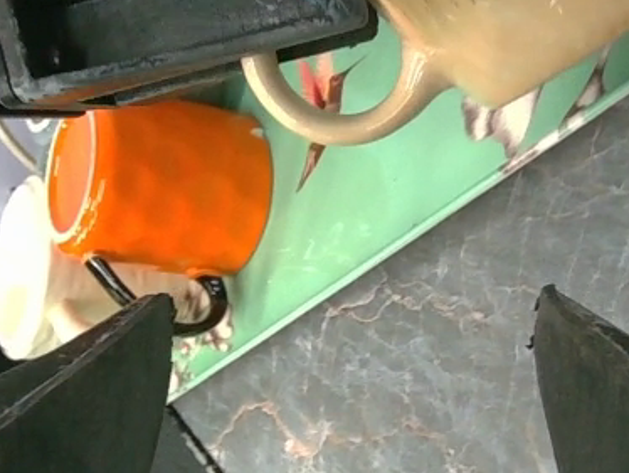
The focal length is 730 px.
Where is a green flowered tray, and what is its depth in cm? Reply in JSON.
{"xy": [360, 202], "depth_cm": 30.5}
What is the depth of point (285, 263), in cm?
34.3
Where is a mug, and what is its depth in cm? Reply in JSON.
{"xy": [157, 164], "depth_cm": 32.4}
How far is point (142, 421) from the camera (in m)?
0.13
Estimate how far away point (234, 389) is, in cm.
37.3
